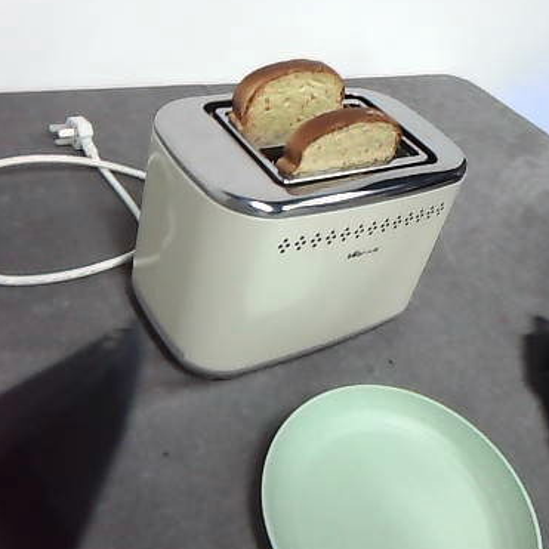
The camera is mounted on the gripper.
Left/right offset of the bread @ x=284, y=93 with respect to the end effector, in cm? 4.0 centimetres left
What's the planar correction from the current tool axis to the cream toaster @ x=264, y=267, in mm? 50 millimetres left, 131 millimetres down
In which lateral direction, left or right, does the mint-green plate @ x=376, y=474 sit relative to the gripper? right
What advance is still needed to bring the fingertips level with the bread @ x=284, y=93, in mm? 404 millimetres
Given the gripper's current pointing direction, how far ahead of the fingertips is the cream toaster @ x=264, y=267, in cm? 30.4 centimetres
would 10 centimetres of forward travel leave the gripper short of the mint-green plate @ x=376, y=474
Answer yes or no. yes
